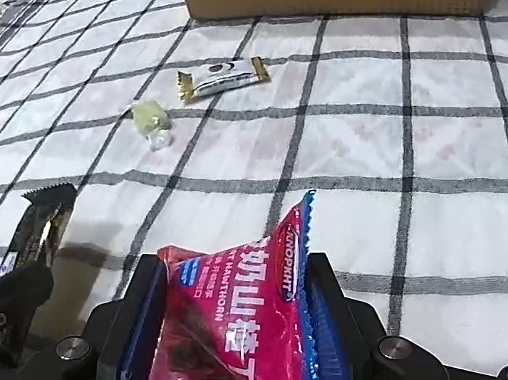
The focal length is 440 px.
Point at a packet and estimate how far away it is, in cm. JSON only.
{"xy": [219, 77], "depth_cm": 27.9}
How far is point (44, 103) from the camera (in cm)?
32.6
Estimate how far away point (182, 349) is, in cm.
11.1
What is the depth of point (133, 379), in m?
0.075
